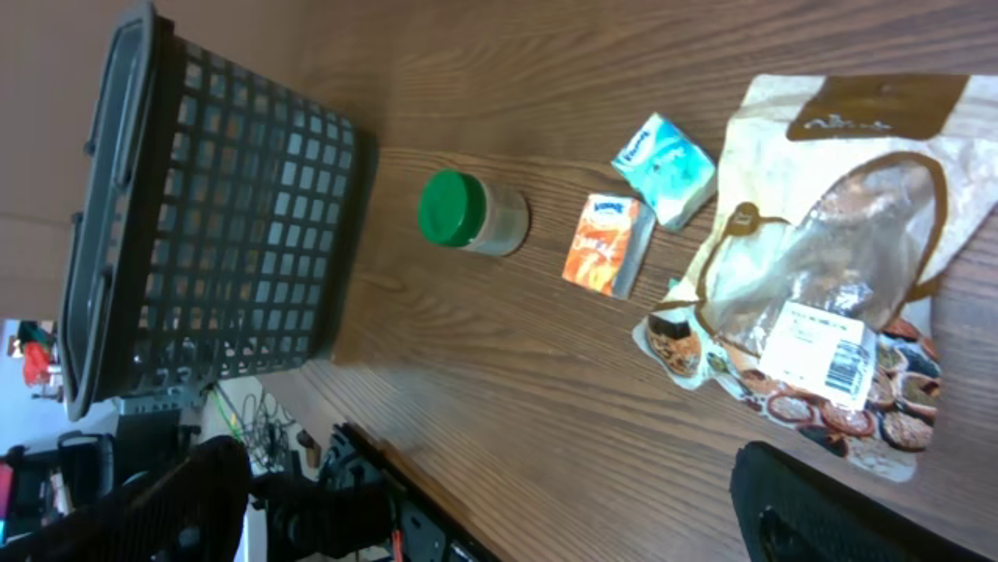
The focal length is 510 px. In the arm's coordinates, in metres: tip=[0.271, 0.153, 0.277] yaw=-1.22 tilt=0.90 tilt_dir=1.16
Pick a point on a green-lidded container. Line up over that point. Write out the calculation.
Green-lidded container: pixel (473, 213)
Spot straight below the gripper: (787, 396)
Offset right in the image ≈ -0.226 m
Offset up in the image ≈ 0.137 m
Image right, in the arm's axes = (cos(yaw), sin(yaw)) = (cos(-1.22), sin(-1.22)) = (0.344, -0.939)
Image up, in the arm's axes = (-sin(yaw), cos(yaw)) = (0.939, 0.344)
Move = offset right × image right + offset up × image up = -0.226 × (0.344, -0.939) + 0.137 × (0.939, 0.344) = (0.051, 0.259) m
Target = tip + move = (0.271, 0.153) + (0.051, 0.259) = (0.322, 0.412) m
Distance to move = √(0.051² + 0.259²) = 0.264 m
Lined up to begin with (within 0.02 m)? 0.264 ≥ 0.02, so no
